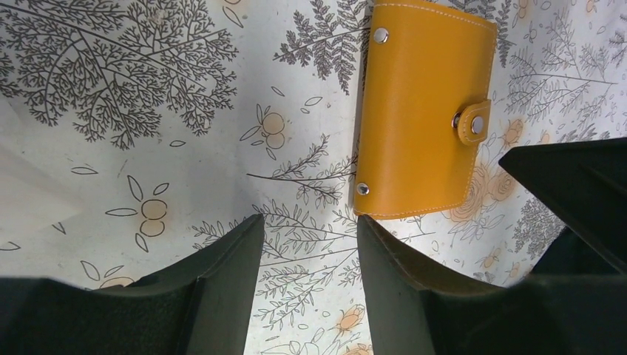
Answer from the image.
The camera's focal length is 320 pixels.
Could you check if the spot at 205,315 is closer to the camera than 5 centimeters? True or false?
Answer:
False
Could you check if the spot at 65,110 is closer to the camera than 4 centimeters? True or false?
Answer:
False
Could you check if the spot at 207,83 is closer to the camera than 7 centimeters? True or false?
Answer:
False
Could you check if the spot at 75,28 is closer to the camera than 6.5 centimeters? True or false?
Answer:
False
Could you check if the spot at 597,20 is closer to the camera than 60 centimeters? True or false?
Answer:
True
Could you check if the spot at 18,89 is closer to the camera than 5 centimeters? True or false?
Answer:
False
